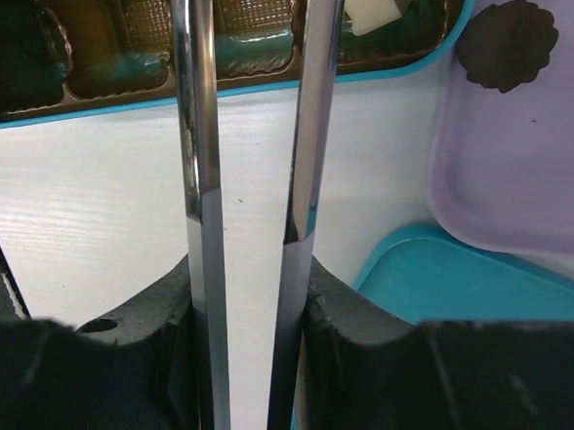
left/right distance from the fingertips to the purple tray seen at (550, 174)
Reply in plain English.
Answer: About 12.4 centimeters to the right.
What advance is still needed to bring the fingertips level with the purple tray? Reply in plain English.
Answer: Close to 3.5 centimeters.
